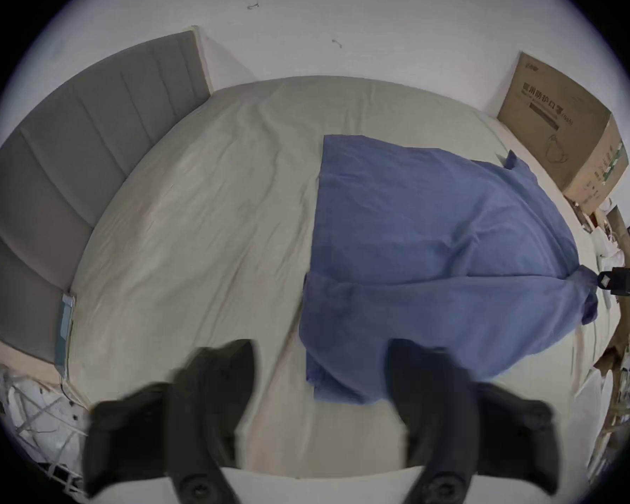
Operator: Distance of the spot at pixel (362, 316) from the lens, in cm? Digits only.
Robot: 17.8
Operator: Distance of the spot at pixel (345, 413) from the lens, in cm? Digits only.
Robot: 13.9
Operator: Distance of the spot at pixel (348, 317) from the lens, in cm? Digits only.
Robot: 18.0
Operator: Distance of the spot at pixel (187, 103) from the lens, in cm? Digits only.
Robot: 52.4
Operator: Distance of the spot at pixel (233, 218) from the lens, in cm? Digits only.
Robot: 24.9
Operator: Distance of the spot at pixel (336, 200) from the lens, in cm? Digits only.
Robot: 25.7
